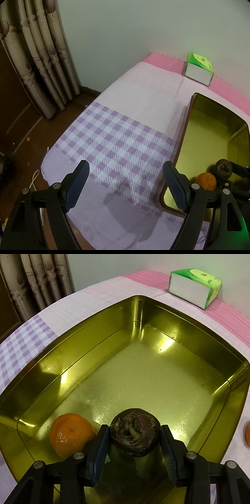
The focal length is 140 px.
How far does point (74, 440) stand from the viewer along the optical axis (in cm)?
9.6

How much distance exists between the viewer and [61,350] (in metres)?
0.141

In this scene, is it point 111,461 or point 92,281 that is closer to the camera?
point 111,461

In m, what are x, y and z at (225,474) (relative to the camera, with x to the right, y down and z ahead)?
(0.056, 0.052, 0.050)

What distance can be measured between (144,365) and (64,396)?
9.9cm

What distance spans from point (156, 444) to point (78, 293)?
348 mm

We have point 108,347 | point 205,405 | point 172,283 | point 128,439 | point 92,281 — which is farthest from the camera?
point 92,281

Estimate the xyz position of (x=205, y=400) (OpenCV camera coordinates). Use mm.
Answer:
(91, 23, 142)

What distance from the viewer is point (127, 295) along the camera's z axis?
261mm

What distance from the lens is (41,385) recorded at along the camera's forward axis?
0.470 feet

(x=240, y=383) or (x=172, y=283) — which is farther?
(x=172, y=283)

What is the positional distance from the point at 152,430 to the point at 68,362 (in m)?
0.122

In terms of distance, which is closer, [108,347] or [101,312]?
[101,312]

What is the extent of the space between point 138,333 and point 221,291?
308mm

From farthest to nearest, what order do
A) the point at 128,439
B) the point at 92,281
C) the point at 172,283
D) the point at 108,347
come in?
the point at 92,281
the point at 172,283
the point at 108,347
the point at 128,439

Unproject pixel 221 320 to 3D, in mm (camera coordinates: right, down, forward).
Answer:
(198, -130, 228)

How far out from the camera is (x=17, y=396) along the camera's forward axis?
11.8 centimetres

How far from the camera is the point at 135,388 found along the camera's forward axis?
0.501ft

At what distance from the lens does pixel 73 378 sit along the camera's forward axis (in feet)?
0.527

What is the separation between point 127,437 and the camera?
9.9cm

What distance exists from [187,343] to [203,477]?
0.163 meters

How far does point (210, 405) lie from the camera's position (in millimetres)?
138

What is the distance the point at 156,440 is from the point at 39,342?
0.737 ft
